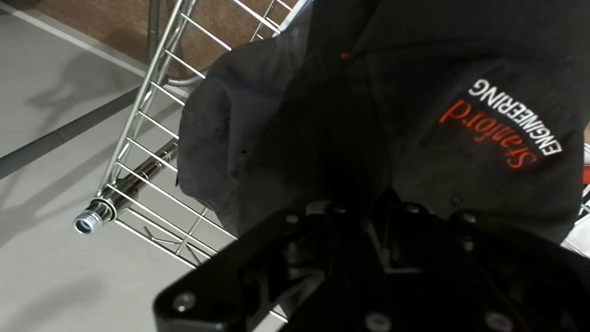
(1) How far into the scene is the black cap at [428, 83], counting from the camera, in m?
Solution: 0.152 m
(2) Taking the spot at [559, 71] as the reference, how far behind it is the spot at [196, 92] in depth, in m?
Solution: 0.068 m
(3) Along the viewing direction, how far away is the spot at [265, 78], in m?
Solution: 0.206 m
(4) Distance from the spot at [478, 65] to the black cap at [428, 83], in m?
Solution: 0.020 m
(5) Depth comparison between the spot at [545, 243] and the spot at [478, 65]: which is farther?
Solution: The spot at [478, 65]
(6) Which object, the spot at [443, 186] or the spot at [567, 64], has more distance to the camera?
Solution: The spot at [443, 186]
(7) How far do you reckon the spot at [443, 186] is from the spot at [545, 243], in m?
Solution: 0.075 m
